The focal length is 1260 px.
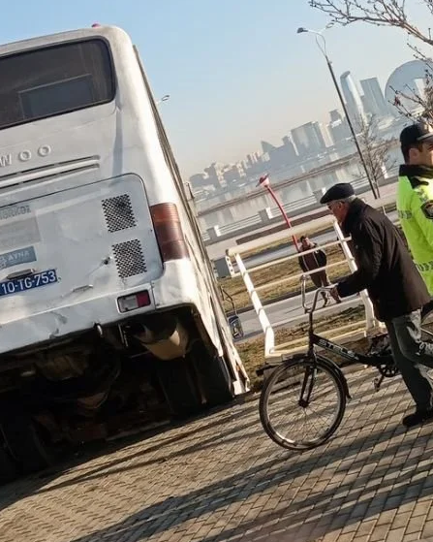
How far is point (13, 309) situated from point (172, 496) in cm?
200

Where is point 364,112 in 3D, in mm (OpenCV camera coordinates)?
(7731, -8238, 65246)

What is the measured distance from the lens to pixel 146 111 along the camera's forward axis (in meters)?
10.2

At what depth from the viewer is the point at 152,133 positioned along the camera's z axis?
10.2 metres

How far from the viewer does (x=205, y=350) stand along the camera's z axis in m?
10.7

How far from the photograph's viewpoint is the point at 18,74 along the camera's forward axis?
33.7ft

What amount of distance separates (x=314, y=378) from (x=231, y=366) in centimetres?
268

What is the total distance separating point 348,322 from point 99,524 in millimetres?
5854

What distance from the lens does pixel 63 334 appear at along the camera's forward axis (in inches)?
375

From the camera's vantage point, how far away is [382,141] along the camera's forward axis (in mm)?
51995

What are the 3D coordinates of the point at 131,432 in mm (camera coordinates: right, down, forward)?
(-819, 1555, 12123)

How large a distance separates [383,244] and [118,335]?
2.43 metres

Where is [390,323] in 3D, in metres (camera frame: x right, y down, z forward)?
(1.17, 0.35, 8.43)

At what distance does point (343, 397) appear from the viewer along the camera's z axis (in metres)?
8.75

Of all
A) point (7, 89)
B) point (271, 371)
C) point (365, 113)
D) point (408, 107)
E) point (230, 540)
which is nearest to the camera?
point (230, 540)

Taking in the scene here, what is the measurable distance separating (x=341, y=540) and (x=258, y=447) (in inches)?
120

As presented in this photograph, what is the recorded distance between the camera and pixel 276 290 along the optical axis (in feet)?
84.4

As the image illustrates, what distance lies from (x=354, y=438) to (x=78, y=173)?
3.06 m

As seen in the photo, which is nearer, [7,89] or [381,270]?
[381,270]

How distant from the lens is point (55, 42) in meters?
10.3

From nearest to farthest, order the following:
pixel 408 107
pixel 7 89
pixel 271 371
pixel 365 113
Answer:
1. pixel 271 371
2. pixel 7 89
3. pixel 408 107
4. pixel 365 113

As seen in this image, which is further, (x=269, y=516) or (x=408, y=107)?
(x=408, y=107)

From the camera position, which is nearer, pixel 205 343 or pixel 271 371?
pixel 271 371
